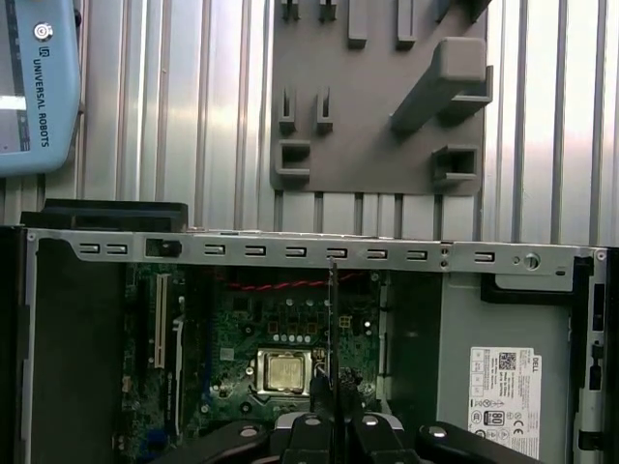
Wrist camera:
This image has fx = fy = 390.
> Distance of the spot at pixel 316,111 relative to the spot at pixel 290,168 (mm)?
They're about 75 mm apart.
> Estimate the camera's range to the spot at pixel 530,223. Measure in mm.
The depth is 378 mm.
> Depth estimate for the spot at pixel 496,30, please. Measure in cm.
The depth is 38 cm.
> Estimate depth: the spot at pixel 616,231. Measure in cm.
It's 38 cm away.
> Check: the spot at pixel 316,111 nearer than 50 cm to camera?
yep
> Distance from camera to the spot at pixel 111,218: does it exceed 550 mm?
nope
